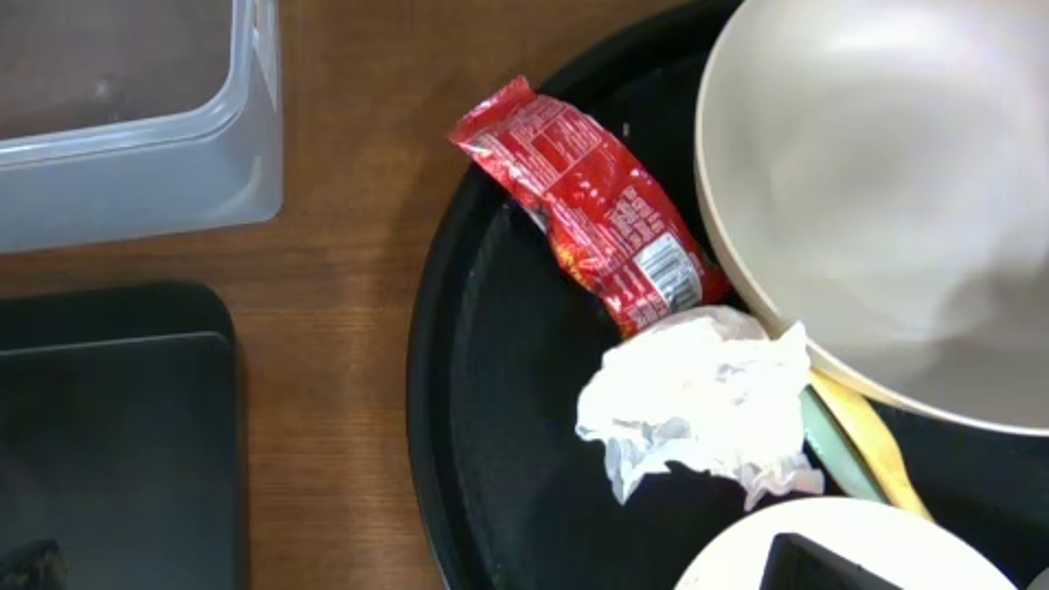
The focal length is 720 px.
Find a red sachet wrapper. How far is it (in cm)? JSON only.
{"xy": [567, 169], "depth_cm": 27.6}
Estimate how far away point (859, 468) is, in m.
0.26
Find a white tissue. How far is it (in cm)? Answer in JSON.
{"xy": [690, 398], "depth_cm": 24.7}
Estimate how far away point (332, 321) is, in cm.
30.1
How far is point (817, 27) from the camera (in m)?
0.30
